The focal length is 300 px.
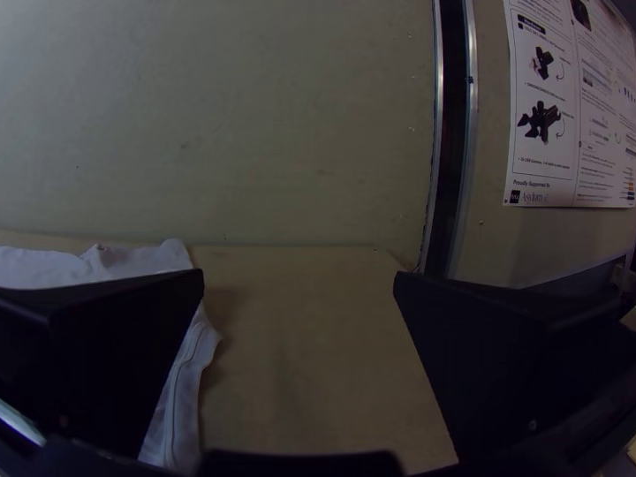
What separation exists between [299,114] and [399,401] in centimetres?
47.1

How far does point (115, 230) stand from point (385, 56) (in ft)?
2.108

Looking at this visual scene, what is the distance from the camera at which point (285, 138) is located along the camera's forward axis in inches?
20.50

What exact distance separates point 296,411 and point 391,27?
634 mm

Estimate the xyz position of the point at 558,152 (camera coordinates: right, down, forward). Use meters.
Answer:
(0.671, -0.208, 0.617)

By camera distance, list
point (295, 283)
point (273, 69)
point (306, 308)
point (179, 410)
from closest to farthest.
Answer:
point (179, 410), point (306, 308), point (295, 283), point (273, 69)

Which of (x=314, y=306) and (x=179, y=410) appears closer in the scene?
(x=179, y=410)

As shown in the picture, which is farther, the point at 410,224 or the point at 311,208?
the point at 410,224

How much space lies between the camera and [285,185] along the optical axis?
548 millimetres

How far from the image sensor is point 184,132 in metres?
0.486

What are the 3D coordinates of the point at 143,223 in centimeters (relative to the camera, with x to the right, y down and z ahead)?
(-33.9, -2.2, 52.3)

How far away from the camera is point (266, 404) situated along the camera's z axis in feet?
0.733

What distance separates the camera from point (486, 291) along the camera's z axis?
0.219 ft

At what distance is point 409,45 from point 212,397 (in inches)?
25.50

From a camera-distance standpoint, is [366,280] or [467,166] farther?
[467,166]

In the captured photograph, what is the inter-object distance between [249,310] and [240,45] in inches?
17.57

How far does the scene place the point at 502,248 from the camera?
679mm

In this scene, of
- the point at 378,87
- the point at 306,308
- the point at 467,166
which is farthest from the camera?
the point at 467,166

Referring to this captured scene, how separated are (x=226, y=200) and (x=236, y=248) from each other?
9.1cm

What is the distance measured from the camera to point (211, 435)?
0.183 m

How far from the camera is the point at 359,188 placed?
22.59 inches

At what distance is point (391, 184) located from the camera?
58.3 cm

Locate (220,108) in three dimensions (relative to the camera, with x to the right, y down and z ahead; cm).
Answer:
(-17.3, -22.9, 48.4)
